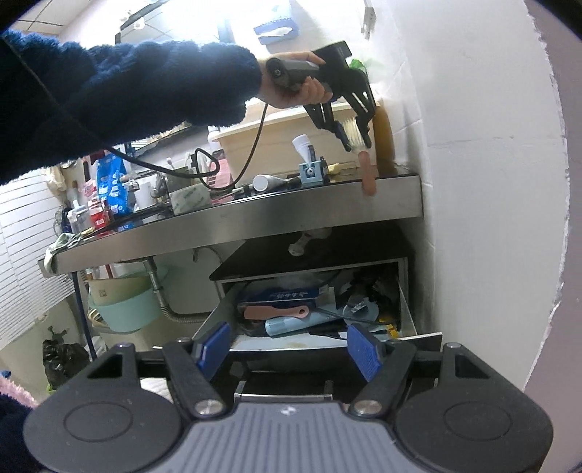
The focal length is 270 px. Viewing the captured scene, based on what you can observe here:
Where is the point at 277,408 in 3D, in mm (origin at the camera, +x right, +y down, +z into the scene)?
(-3, 33, 56)

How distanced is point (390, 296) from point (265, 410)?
1.491 feet

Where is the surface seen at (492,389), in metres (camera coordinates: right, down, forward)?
(0.054, 0.034, 0.053)

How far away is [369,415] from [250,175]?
1.811ft

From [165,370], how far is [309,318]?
1.416 ft

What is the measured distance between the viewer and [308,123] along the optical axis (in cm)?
45.7

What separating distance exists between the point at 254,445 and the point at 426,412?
39mm

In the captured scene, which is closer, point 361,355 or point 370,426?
point 370,426

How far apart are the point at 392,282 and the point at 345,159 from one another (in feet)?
0.832

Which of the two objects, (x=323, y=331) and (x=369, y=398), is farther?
(x=323, y=331)

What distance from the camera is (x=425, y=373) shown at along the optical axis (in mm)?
80

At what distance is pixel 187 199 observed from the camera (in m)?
0.448

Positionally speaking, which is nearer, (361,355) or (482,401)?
(482,401)

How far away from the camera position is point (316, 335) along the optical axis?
1.646 ft

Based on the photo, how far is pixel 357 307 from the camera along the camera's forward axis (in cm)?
48.4

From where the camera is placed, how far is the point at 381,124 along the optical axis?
0.459 meters

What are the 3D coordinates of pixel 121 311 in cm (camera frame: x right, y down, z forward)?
(-59.8, 16.5, 80.5)

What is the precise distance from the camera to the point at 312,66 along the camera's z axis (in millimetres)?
276

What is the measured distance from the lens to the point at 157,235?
0.403 metres

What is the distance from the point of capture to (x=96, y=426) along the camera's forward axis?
40 millimetres

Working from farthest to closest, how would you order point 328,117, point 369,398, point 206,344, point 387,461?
1. point 328,117
2. point 206,344
3. point 369,398
4. point 387,461

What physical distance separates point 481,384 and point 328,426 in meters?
0.045

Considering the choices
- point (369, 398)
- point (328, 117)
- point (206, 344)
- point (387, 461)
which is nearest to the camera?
point (387, 461)
